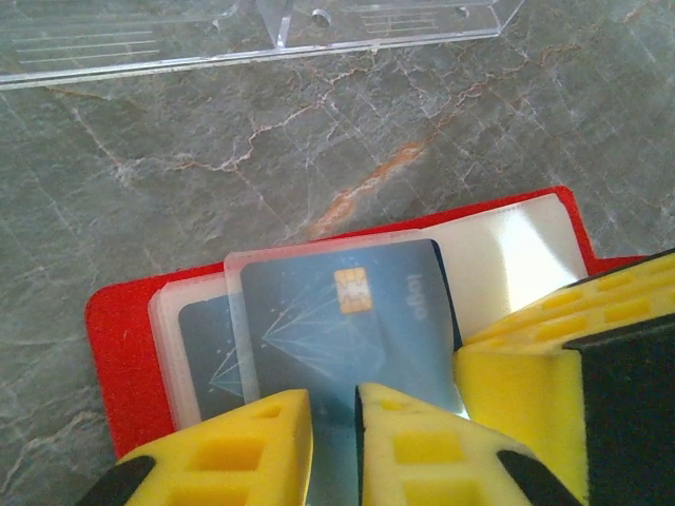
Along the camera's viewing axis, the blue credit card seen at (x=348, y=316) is 0.10 m out.
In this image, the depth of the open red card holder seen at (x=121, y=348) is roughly 0.09 m.
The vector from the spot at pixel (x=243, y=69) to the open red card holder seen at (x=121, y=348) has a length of 0.08 m.
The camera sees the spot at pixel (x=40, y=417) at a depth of 0.08 m.
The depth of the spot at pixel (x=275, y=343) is 0.10 m.
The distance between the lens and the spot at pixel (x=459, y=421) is 0.07 m.
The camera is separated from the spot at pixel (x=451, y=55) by 0.15 m.
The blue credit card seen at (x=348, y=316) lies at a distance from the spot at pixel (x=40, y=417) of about 0.07 m.
